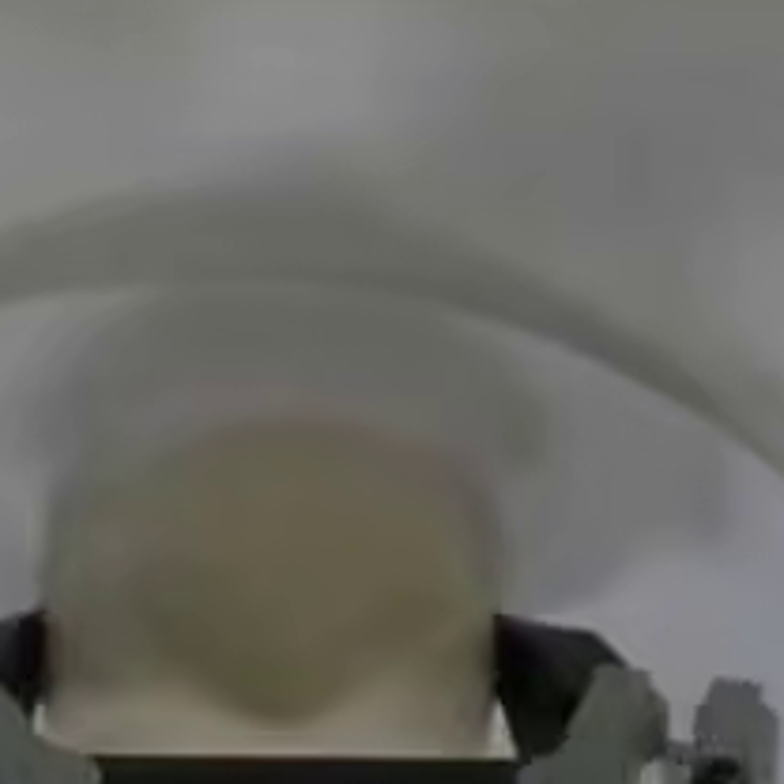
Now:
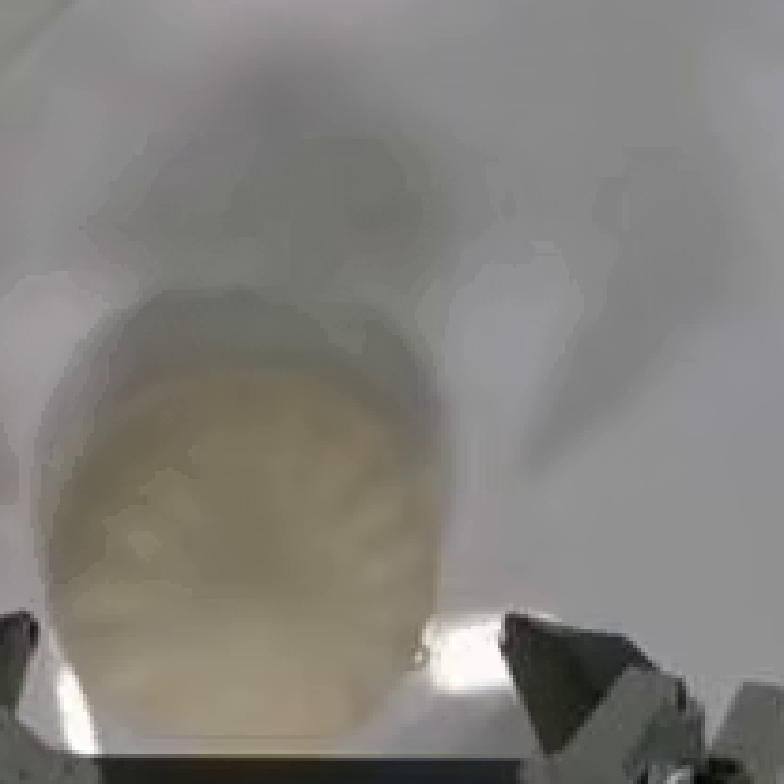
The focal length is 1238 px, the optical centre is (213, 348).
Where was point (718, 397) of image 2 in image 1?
out of view
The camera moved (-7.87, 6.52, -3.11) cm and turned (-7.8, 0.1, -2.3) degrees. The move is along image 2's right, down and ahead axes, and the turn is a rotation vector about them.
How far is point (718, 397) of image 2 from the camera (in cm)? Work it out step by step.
In image 1: out of view, so can't triangulate
Depth ≈ 27.3 cm
